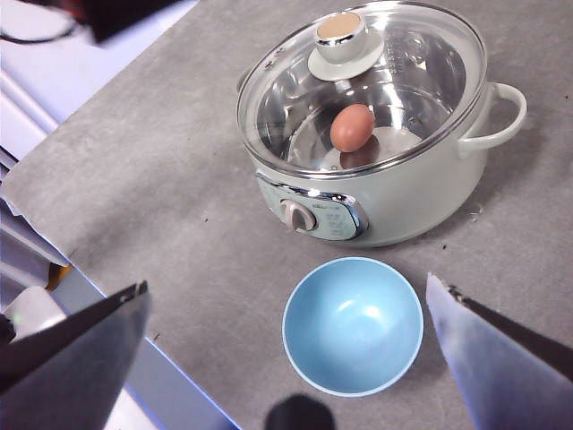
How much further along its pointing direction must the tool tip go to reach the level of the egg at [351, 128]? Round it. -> 13 in
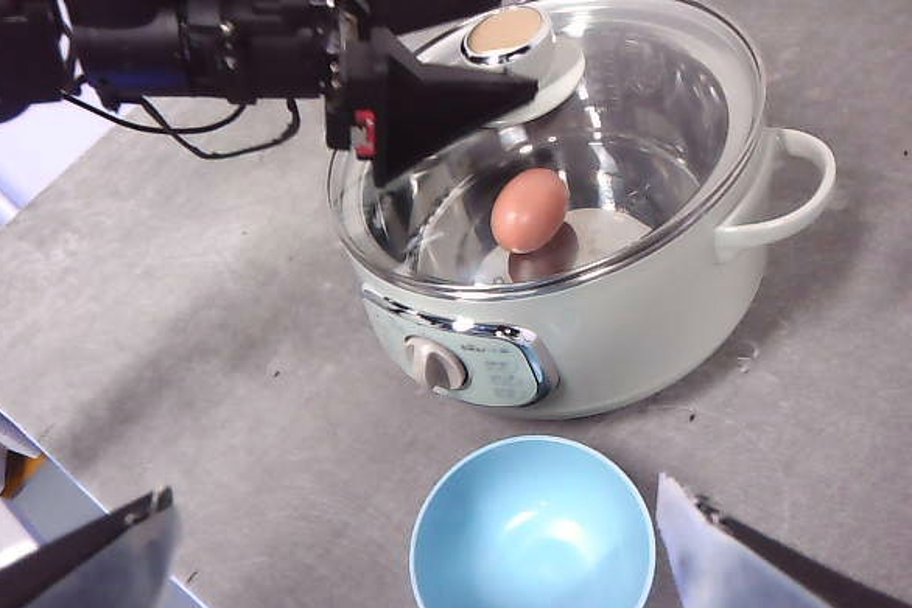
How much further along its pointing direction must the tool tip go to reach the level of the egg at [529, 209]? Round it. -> 12 in
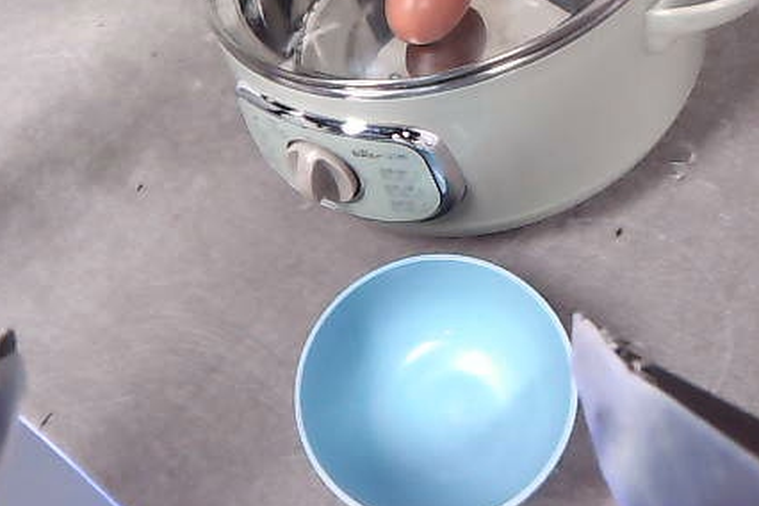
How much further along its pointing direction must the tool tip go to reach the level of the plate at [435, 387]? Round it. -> 8 in
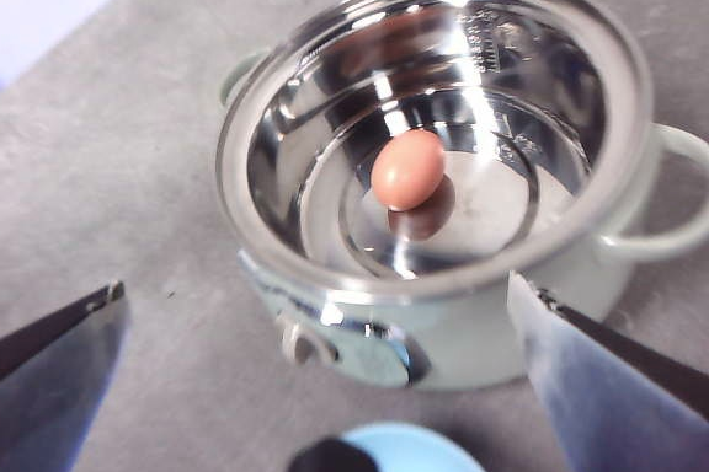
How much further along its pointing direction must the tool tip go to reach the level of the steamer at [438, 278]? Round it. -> 4 in
